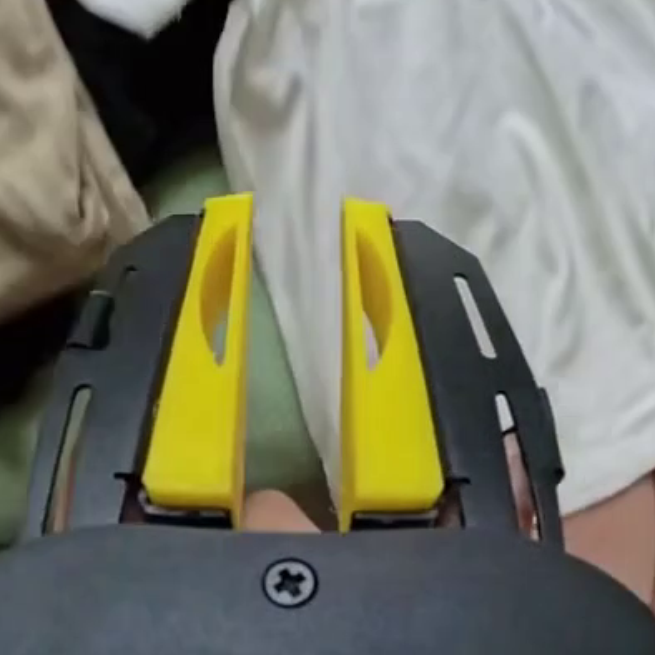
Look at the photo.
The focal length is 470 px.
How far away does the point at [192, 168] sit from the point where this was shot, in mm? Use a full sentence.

The distance from the camera to the point at [192, 168] is 296 mm.

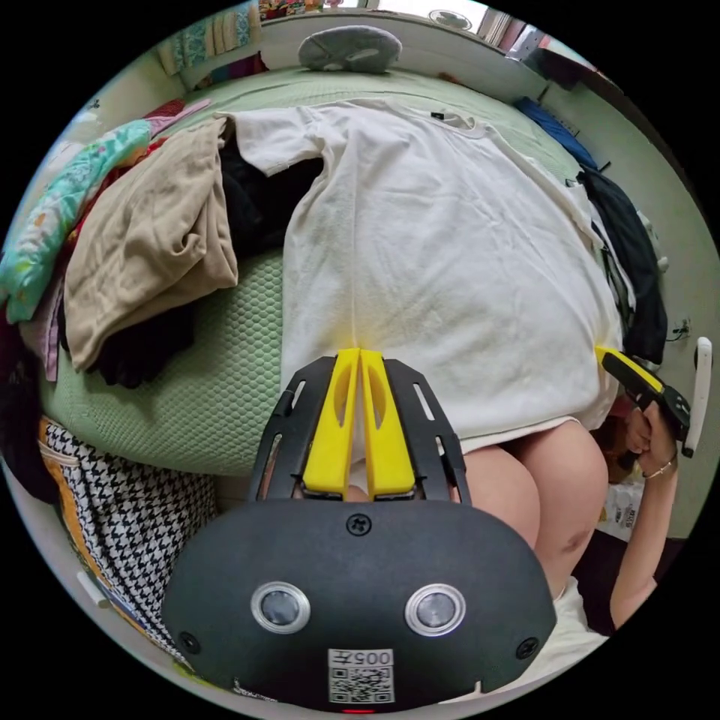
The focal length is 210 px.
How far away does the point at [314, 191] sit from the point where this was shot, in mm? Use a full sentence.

The distance from the camera to the point at [314, 191] is 180 mm.

